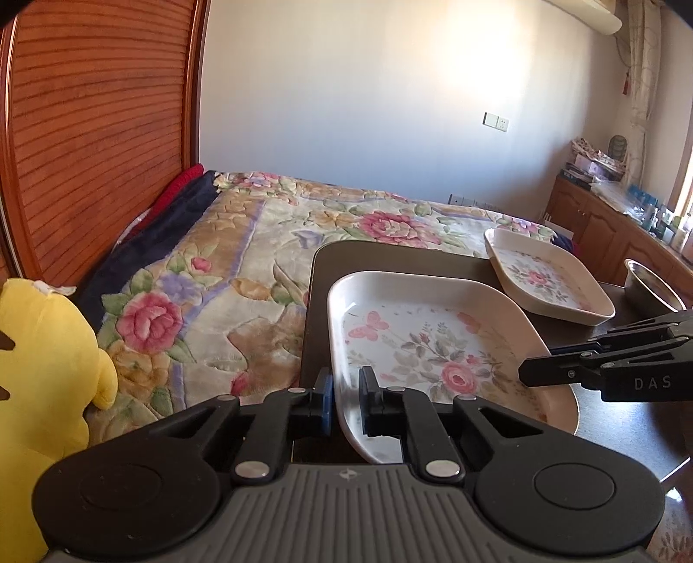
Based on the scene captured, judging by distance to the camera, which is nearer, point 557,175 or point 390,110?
point 390,110

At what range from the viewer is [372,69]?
1421 mm

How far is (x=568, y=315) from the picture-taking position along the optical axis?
0.241 m

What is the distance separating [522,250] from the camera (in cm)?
34.1

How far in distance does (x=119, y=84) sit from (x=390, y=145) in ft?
5.024

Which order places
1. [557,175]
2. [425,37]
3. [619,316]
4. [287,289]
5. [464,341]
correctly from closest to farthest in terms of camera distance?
1. [464,341]
2. [619,316]
3. [287,289]
4. [425,37]
5. [557,175]

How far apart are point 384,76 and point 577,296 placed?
169.0cm

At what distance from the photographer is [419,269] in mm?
279

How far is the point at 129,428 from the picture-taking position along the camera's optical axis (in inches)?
13.13

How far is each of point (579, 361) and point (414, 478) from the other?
14.1 centimetres

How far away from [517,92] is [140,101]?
192.4cm

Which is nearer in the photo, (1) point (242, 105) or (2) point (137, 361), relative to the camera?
(2) point (137, 361)

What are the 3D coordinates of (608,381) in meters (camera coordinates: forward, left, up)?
(0.118, -0.127, -0.039)

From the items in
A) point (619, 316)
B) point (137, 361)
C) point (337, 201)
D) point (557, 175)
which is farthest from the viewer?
point (557, 175)

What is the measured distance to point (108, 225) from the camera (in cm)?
53.2

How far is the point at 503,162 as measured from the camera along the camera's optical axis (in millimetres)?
1723

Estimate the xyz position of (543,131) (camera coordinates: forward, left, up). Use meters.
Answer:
(1.569, -1.226, 1.081)

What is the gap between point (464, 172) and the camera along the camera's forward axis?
1.779m

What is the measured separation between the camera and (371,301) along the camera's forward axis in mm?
218

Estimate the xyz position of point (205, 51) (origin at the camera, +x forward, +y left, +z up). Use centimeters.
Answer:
(127.2, 82.0, 141.6)

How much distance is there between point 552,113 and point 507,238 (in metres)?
1.940

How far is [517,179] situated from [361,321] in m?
2.067

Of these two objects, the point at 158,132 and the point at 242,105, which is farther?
the point at 242,105
